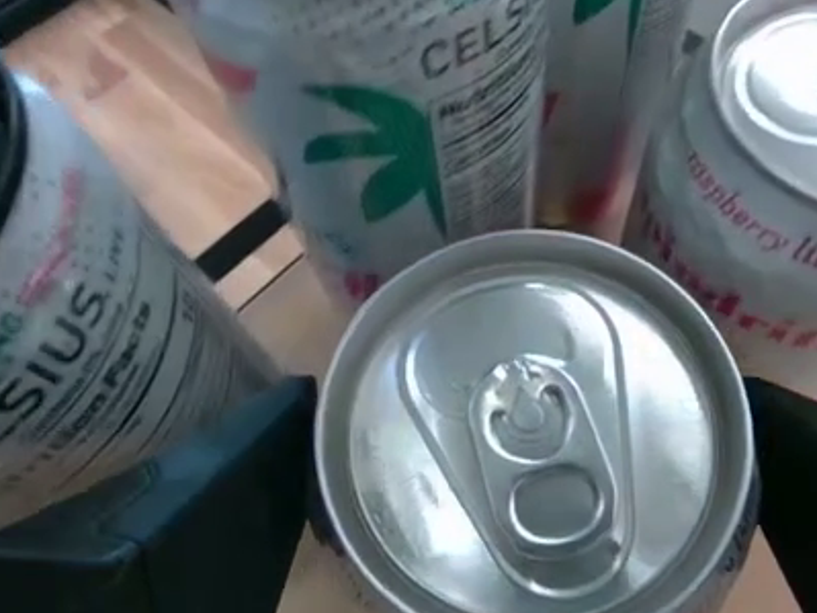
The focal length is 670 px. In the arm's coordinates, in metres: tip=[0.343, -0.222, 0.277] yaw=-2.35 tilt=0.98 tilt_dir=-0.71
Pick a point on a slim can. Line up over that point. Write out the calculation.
Slim can: at (369, 37)
Going straight down, the gripper lands at: (542, 416)
Error right in the image ≈ -0.019 m
Error up in the image ≈ 0.028 m
Image right, in the arm's axes = (cos(yaw), sin(yaw)) = (cos(-2.35), sin(-2.35)) = (-0.703, -0.711)
Image up, in the arm's axes = (-sin(yaw), cos(yaw)) = (0.711, -0.703)
Move = error right × image right + error up × image up = -0.019 × (-0.703, -0.711) + 0.028 × (0.711, -0.703) = (0.033, -0.006) m
Goal = tip + move = (0.343, -0.222) + (0.033, -0.006) = (0.376, -0.228) m
Length of the move = √(0.033² + (-0.006)²) = 0.034 m
Lined up before the move (within 0.02 m)? 0.034 ≥ 0.02, so no
